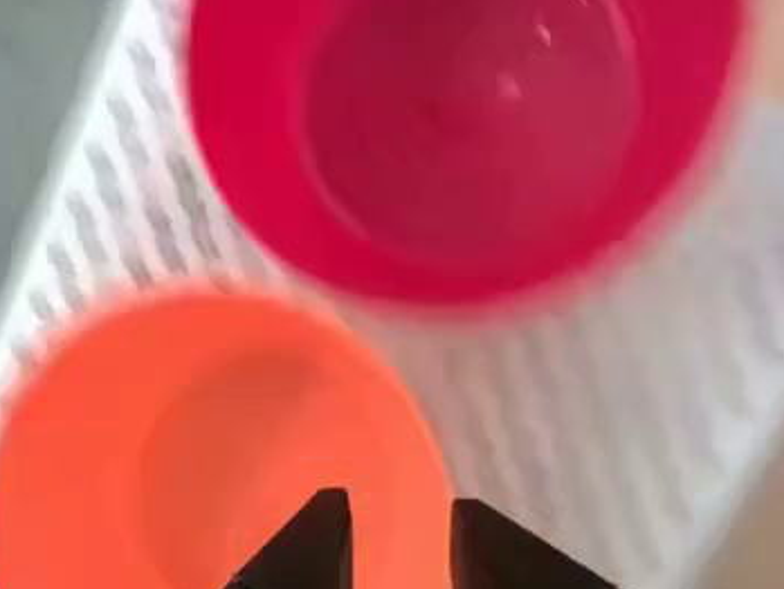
> You're looking through the wrist camera. How would you move to aim straight at the red bowl @ (452, 133)? No need to be exact.
right 0.02 metres / up 0.06 metres
> teleop check: sideways distance from claw to the orange bowl @ (212, 405)? No need to be exact.
left 0.05 metres
> Advance the TCP 0.05 metres along its approach direction: would it remain short of the orange bowl @ (212, 405)?
yes
